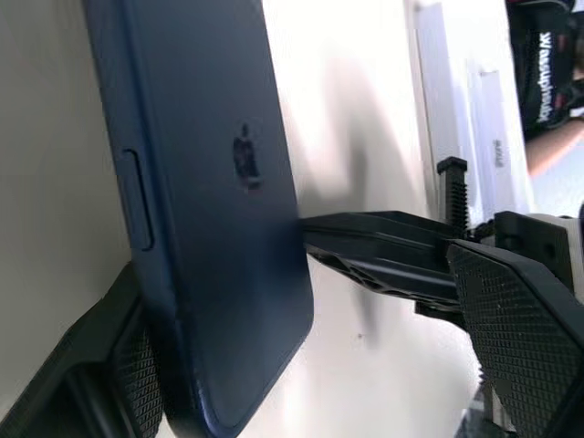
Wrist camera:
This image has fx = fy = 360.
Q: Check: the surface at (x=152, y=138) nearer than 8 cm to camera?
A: Yep
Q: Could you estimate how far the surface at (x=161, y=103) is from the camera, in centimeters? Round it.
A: The surface at (x=161, y=103) sits about 7 cm away.
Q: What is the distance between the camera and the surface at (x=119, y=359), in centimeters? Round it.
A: Approximately 6 cm.
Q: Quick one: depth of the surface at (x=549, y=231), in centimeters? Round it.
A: It's 13 cm away.
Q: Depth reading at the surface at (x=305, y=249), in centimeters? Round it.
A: I'd say 12 cm.
